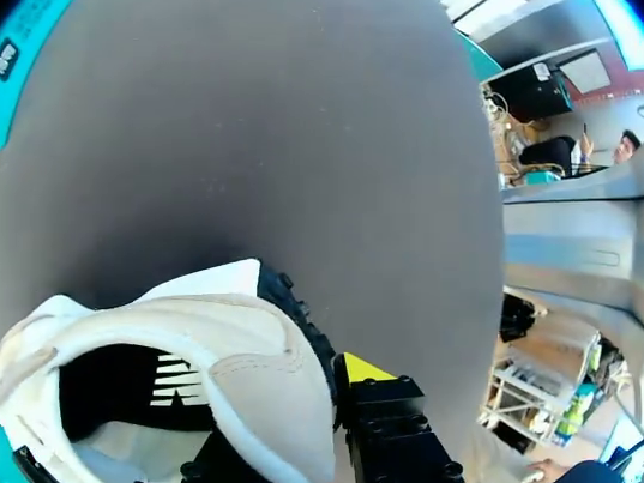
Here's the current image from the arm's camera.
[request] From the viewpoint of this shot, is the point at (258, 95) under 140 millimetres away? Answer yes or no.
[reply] no
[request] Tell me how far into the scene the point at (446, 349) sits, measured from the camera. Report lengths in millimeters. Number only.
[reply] 260
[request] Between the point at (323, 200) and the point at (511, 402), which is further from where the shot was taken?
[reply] point at (511, 402)
